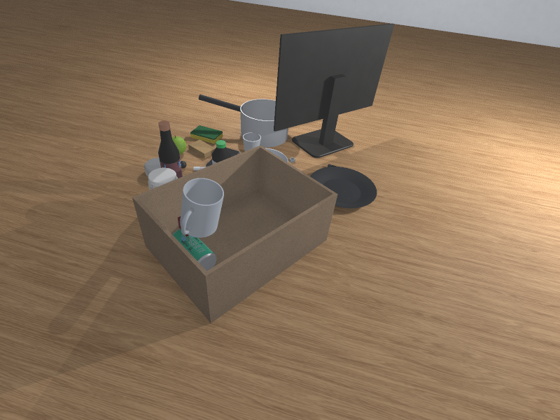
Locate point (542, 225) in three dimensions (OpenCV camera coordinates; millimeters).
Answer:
(863, 49, 1088)

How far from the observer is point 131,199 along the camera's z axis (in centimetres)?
102.3

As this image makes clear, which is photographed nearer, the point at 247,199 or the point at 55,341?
the point at 55,341

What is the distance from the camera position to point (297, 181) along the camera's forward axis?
0.929 metres

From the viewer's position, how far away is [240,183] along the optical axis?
1013mm

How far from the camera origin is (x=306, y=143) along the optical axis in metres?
1.351

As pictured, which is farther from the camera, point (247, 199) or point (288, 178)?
point (247, 199)

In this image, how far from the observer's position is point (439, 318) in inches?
31.13

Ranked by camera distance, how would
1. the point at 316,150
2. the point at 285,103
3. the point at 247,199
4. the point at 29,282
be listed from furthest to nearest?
the point at 316,150, the point at 285,103, the point at 247,199, the point at 29,282

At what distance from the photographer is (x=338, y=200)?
1094 millimetres

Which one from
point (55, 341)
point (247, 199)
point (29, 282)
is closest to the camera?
point (55, 341)

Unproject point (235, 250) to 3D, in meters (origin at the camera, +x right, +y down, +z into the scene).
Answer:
(-0.121, 0.109, 0.899)

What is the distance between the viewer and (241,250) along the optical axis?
678 mm

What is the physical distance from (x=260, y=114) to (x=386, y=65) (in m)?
1.285

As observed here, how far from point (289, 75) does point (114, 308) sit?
84.2 cm

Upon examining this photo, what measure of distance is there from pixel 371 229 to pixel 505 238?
0.422 metres

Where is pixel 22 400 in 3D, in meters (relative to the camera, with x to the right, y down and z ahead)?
(-0.463, 0.342, 0.596)

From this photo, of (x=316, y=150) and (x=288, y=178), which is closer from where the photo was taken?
(x=288, y=178)

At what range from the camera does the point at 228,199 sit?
1.015m

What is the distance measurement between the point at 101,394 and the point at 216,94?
140.6 cm

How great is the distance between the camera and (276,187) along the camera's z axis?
3.339 ft

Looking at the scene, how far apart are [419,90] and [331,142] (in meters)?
0.928

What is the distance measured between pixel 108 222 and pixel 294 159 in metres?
0.662
